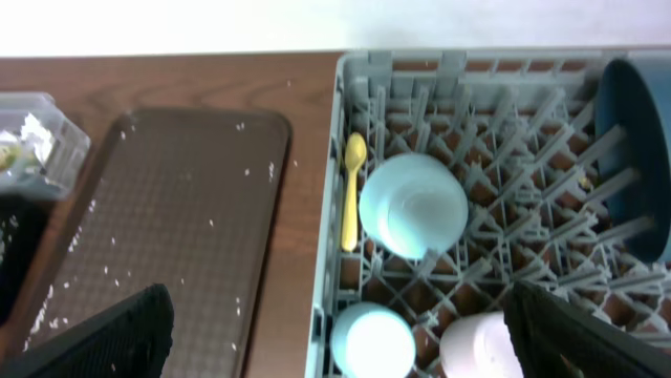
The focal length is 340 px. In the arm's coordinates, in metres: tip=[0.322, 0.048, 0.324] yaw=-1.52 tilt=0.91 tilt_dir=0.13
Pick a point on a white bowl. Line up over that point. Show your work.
White bowl: pixel (413, 205)
Where the gripper would land: (359, 345)
Offset right in the picture ≈ 0.058 m
Offset up in the picture ≈ 0.129 m
Picture right, in the arm's axes = (cos(yaw), sin(yaw)) = (cos(-1.52), sin(-1.52)) = (0.051, -0.999)
Picture up, in the arm's axes = (-sin(yaw), cos(yaw)) = (0.999, 0.051)
Move = offset right × picture right + offset up × picture up = 0.058 × (0.051, -0.999) + 0.129 × (0.999, 0.051) = (0.132, -0.051) m
New position = tip + move = (0.322, 0.048) + (0.132, -0.051) = (0.454, -0.003) m
Length of the move = √(0.132² + (-0.051)²) = 0.142 m
Lined up to begin with (within 0.02 m)? 0.142 ≥ 0.02, so no
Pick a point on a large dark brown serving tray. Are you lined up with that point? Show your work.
Large dark brown serving tray: pixel (157, 231)
Where the gripper would land: (359, 345)
Offset right in the picture ≈ -0.280 m
Offset up in the picture ≈ 0.147 m
Picture right, in the arm's axes = (cos(yaw), sin(yaw)) = (cos(-1.52), sin(-1.52)) = (0.051, -0.999)
Picture up, in the arm's axes = (-sin(yaw), cos(yaw)) = (0.999, 0.051)
Move = offset right × picture right + offset up × picture up = -0.280 × (0.051, -0.999) + 0.147 × (0.999, 0.051) = (0.133, 0.287) m
New position = tip + move = (0.322, 0.048) + (0.133, 0.287) = (0.455, 0.335) m
Length of the move = √(0.133² + 0.287²) = 0.316 m
Lined up (within 0.02 m)? 0.316 ≥ 0.02, so no
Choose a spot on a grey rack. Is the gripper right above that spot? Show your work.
Grey rack: pixel (440, 72)
Where the gripper would land: (359, 345)
Offset right in the picture ≈ 0.118 m
Offset up in the picture ≈ 0.333 m
Picture right, in the arm's axes = (cos(yaw), sin(yaw)) = (cos(-1.52), sin(-1.52)) = (0.051, -0.999)
Picture up, in the arm's axes = (-sin(yaw), cos(yaw)) = (0.999, 0.051)
Move = offset right × picture right + offset up × picture up = 0.118 × (0.051, -0.999) + 0.333 × (0.999, 0.051) = (0.339, -0.101) m
New position = tip + move = (0.322, 0.048) + (0.339, -0.101) = (0.661, -0.053) m
Length of the move = √(0.339² + (-0.101)²) = 0.354 m
Lined up (within 0.02 m)? 0.354 ≥ 0.02, so no
